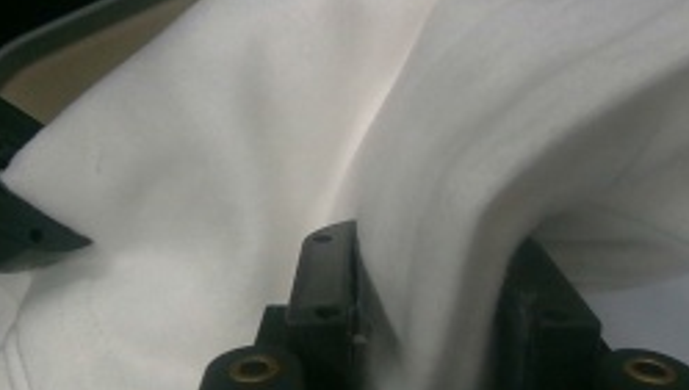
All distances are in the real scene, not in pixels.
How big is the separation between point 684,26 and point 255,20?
0.211 ft

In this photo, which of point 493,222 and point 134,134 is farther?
point 134,134

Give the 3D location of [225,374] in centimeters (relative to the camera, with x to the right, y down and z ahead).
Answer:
(-1.4, 2.1, 6.7)

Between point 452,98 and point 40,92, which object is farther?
point 40,92

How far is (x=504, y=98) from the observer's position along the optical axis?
0.268 ft

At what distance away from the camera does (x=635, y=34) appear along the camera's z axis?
8.2 centimetres

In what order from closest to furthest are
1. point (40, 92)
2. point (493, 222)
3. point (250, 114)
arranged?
point (493, 222)
point (250, 114)
point (40, 92)

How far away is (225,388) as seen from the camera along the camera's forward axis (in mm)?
65

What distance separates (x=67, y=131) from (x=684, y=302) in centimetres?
25.3

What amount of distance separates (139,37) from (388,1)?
23.1 centimetres

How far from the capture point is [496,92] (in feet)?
0.271

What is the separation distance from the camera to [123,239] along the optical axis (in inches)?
3.77

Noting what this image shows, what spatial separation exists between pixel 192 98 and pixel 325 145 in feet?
0.079

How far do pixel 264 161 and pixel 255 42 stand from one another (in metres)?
0.022

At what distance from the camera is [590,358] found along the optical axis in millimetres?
70

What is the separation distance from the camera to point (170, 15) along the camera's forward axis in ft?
0.987

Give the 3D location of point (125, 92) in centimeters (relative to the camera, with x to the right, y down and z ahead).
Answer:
(-3.7, -1.7, 10.5)

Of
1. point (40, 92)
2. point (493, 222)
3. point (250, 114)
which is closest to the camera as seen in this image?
point (493, 222)

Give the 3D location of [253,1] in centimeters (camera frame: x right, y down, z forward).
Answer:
(-1.6, -3.3, 10.6)

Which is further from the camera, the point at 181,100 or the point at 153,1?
the point at 153,1

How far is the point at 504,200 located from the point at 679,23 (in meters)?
0.035

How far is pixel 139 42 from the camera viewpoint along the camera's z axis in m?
0.301

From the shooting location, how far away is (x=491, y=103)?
0.082 meters
